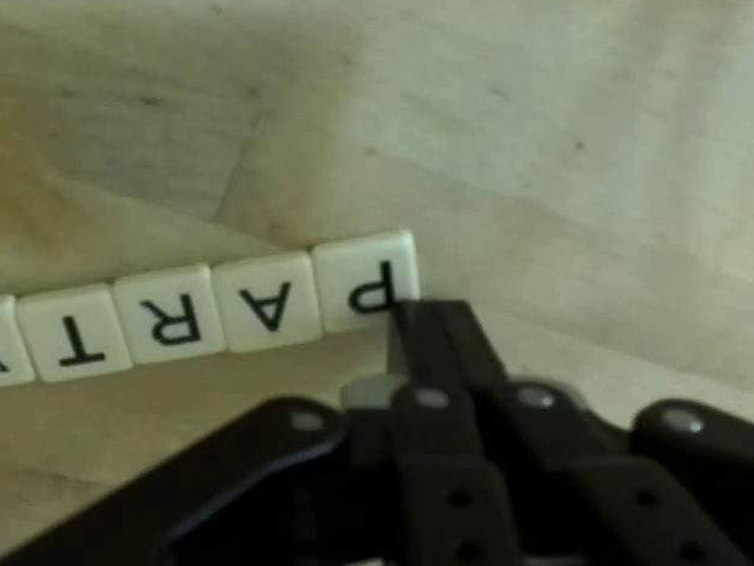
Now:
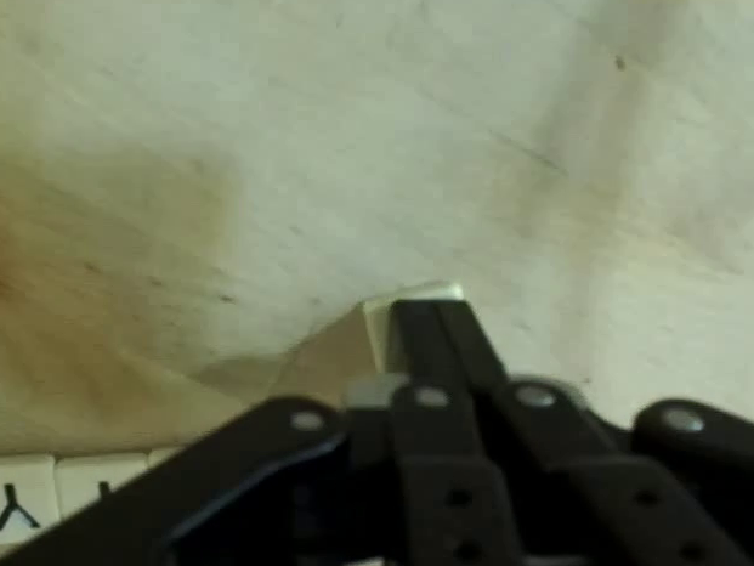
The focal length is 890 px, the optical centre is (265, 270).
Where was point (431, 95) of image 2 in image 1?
out of view
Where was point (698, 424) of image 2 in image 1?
on the gripper
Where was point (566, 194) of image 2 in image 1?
out of view
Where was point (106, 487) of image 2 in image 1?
[62, 324]
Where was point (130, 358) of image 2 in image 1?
[59, 183]
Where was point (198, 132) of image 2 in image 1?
out of view
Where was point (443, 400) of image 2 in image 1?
on the gripper
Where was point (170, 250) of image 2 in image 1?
[76, 53]
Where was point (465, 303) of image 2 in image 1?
moved
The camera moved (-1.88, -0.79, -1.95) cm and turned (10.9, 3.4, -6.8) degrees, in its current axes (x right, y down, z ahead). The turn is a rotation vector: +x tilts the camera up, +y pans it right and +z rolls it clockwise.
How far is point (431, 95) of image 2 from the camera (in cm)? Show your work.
Match in image 1: out of view, so can't triangulate
Depth ≈ 15.8 cm
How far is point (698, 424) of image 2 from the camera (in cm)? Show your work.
Match in image 1: it moves with the camera, so can't triangulate
Depth ≈ 11.7 cm
